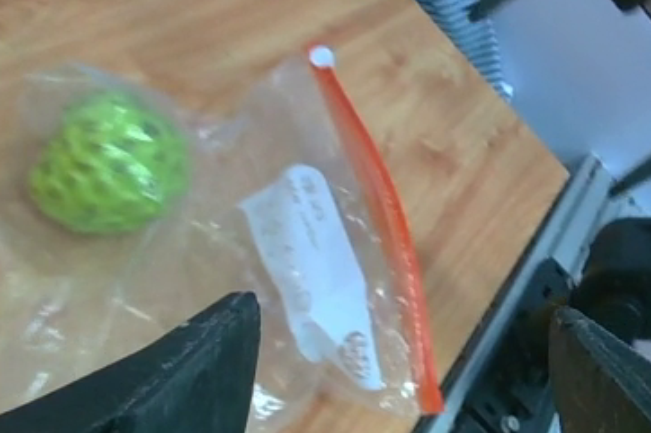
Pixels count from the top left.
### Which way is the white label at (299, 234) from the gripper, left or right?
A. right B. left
B. left

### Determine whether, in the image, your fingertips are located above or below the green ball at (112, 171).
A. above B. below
B. below

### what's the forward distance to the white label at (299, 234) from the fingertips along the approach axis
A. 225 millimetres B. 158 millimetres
B. 158 millimetres

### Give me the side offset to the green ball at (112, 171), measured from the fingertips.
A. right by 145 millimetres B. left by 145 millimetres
B. left by 145 millimetres

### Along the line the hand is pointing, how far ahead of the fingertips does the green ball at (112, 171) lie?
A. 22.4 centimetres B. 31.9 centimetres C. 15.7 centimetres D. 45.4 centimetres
C. 15.7 centimetres

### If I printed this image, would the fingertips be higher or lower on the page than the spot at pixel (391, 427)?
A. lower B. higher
B. higher

